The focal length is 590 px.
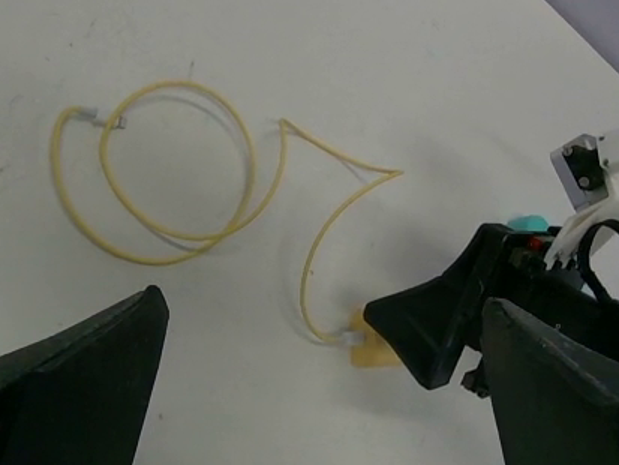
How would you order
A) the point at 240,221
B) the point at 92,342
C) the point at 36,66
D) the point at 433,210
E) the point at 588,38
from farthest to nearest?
the point at 588,38 → the point at 433,210 → the point at 240,221 → the point at 36,66 → the point at 92,342

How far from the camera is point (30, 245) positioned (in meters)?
0.323

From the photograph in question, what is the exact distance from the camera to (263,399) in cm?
39.2

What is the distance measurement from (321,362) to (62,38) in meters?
0.267

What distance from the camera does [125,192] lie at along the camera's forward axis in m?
0.357

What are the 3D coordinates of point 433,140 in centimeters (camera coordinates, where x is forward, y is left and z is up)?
(52.5, -11.3, 8.3)

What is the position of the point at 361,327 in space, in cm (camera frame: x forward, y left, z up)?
(44.8, -4.1, -7.3)

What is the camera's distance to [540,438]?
0.335ft

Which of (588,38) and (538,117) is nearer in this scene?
(538,117)

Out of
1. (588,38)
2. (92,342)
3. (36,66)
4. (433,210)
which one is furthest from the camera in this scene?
(588,38)

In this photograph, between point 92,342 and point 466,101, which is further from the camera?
point 466,101

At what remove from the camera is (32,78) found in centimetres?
33.5

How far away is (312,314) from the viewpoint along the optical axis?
0.425 m

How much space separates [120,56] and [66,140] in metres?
0.065

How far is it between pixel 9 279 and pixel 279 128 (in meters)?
0.203

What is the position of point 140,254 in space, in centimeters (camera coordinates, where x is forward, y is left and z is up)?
(35.7, 10.1, -1.3)

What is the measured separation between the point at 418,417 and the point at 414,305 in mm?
155

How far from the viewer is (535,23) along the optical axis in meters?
0.653

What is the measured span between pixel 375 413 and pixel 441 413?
0.245ft

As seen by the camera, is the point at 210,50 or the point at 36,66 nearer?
the point at 36,66

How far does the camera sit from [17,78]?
0.331 metres

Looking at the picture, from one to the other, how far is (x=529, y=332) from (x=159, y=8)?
34.9cm

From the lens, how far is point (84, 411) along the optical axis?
0.354 feet
